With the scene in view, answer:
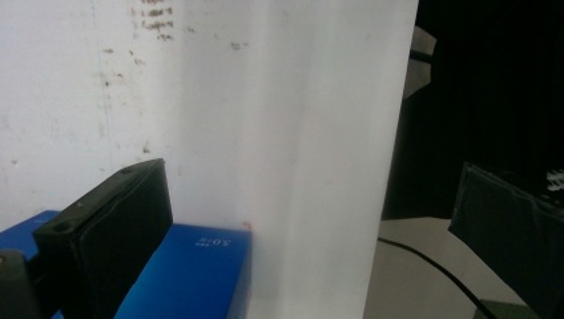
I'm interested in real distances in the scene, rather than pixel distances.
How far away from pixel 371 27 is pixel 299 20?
66 mm

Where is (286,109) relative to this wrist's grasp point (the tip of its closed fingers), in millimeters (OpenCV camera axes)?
(-5, -58, 175)

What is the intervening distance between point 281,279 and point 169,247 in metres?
0.137

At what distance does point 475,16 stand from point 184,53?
0.377 metres

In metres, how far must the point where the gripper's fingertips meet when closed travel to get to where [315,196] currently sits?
0.203

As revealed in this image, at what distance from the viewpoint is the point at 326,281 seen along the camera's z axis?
341mm

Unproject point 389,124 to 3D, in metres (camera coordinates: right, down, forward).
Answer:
(0.106, -0.035, 0.287)

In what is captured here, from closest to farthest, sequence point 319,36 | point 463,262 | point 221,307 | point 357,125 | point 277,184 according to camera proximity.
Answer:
point 221,307 → point 319,36 → point 357,125 → point 277,184 → point 463,262

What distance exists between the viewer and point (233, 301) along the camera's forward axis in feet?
0.771

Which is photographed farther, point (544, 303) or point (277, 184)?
point (277, 184)

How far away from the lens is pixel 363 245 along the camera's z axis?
32.5 cm

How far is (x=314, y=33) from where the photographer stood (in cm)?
26.8

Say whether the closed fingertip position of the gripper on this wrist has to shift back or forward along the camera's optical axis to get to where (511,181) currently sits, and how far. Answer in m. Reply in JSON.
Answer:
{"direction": "back", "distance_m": 0.040}

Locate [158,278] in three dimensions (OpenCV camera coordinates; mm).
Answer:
(-105, 101, 244)

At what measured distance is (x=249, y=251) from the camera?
0.313 m

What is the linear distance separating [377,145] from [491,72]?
0.218m

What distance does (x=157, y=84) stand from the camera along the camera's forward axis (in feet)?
0.945

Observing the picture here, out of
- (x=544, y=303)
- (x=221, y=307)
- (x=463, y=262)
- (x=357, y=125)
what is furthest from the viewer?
(x=463, y=262)

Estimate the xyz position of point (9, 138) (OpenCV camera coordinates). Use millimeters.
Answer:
(-297, -23, 313)

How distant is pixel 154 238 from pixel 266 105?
219 millimetres

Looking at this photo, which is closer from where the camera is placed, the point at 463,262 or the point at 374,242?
the point at 374,242

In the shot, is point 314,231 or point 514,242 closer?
point 514,242

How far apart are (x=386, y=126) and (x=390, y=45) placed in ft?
0.250

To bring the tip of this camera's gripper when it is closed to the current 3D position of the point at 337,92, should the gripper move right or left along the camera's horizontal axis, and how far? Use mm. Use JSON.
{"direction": "right", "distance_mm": 44}

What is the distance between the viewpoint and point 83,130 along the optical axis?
0.306 metres

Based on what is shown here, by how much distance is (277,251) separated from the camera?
1.094 ft

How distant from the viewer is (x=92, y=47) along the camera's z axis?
0.281m
